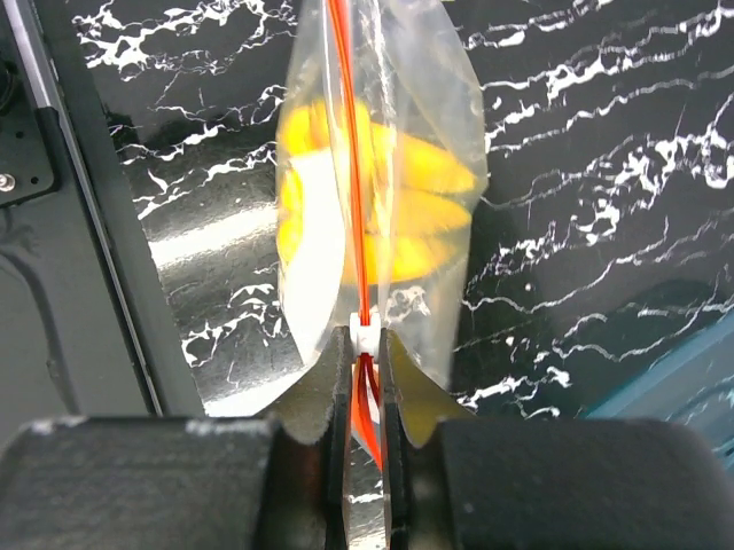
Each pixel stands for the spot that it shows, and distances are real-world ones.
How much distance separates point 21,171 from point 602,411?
52.0 cm

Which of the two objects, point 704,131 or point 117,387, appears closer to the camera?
point 117,387

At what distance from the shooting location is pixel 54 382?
0.351 metres

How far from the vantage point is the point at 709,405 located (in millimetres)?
390

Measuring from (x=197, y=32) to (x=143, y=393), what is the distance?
1.016ft

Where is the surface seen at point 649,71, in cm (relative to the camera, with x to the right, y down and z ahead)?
(26.0, -19.5, 41.4)

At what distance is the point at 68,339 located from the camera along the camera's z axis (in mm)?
355

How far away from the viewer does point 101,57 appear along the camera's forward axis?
37.9cm

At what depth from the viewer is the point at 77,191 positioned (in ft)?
1.202

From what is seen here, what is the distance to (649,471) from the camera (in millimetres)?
32

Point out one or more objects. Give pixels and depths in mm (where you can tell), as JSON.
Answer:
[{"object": "bag", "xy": [453, 103]}, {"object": "white slider", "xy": [364, 332], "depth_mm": 133}, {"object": "bananas", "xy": [396, 206]}]

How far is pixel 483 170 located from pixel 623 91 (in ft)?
0.519

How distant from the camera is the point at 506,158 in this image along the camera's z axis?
396mm

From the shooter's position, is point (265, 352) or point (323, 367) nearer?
point (323, 367)

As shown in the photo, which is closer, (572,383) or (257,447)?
(257,447)

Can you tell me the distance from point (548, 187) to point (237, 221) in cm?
27.2

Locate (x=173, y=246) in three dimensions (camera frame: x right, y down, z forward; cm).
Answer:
(-16.3, -2.7, 37.0)

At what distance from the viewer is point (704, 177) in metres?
0.409
